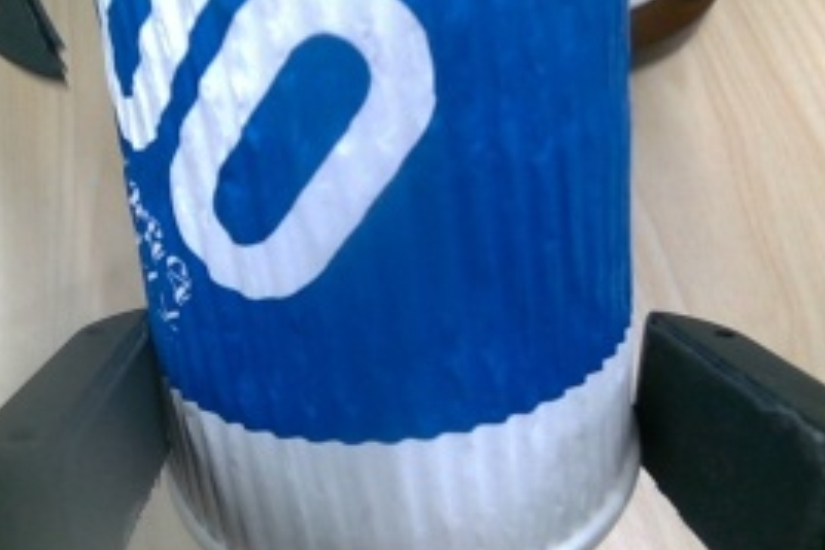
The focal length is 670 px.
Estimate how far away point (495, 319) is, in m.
0.061
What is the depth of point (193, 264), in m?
0.063
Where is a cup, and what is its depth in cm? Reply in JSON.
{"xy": [369, 84], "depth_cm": 5.3}
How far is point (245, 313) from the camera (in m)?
0.063
